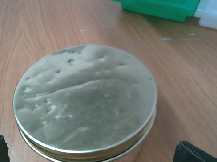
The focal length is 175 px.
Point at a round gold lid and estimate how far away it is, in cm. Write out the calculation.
Position in the image: (86, 98)
Edges: (13, 103), (155, 103)
Span in the image = 155 - 13 = 142 px
Real span ≈ 7.6 cm
Depth = focal length * real span / span in the image = 175 * 7.6 / 142 = 9.4 cm
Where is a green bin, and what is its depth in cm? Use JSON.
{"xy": [156, 1], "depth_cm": 23.7}
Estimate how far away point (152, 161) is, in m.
0.135
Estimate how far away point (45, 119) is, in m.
0.088
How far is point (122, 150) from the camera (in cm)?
8.2
